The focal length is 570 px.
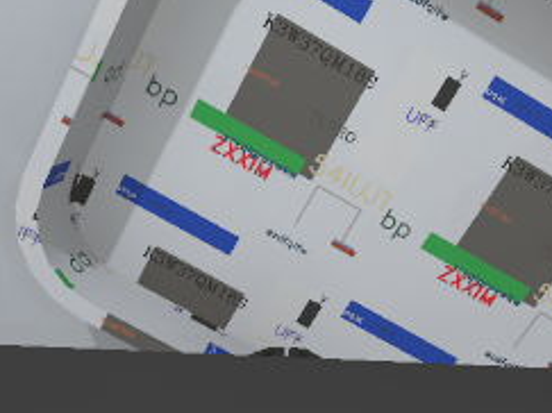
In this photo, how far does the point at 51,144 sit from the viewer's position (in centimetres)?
15.5

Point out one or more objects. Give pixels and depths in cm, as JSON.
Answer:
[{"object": "tray", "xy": [446, 146], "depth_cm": 16.2}]

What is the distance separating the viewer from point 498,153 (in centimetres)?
16.0

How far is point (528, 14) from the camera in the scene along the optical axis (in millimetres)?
150

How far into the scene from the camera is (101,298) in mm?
170

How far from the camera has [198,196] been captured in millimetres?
176

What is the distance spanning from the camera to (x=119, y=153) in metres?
0.176
